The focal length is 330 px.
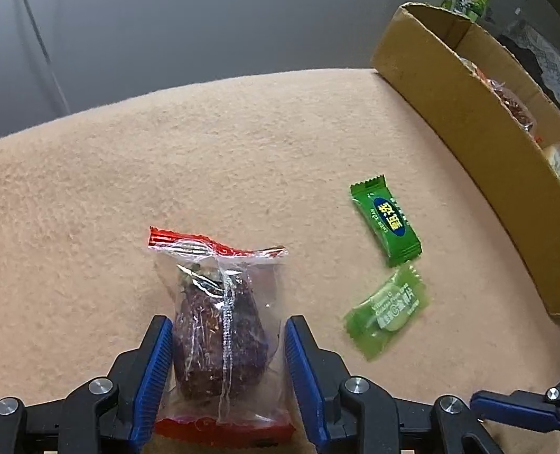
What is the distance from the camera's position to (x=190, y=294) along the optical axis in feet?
0.35

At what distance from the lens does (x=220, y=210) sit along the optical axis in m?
0.14

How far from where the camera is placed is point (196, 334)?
0.10 metres

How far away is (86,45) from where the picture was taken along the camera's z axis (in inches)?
16.83

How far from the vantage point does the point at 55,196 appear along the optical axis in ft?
0.40

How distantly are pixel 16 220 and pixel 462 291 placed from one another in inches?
9.15

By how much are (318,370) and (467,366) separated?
11.3 cm

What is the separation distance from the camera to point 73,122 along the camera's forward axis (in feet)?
0.47

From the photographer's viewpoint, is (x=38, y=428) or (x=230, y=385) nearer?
(x=38, y=428)

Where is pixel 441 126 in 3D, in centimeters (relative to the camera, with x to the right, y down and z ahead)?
(12.1, -7.4, 21.2)

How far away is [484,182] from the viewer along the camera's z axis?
7.89 inches

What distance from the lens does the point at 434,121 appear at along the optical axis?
0.21 m

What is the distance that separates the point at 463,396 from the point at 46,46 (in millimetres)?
671

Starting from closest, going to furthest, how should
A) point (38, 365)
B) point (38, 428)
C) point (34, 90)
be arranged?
point (38, 428) → point (38, 365) → point (34, 90)

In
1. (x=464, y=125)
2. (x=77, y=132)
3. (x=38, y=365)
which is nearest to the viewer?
(x=38, y=365)

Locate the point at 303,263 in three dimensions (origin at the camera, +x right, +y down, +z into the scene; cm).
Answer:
(1.0, 1.6, 14.2)

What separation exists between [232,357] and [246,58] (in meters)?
0.68

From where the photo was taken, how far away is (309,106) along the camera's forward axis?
192 mm

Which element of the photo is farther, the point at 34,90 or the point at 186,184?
the point at 34,90

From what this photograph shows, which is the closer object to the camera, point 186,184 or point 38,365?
point 38,365

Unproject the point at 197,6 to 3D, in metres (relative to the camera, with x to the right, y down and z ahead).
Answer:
(-0.131, -0.401, 0.474)

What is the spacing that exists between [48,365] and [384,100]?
0.837 feet

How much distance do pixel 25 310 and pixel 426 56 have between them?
27.1 cm
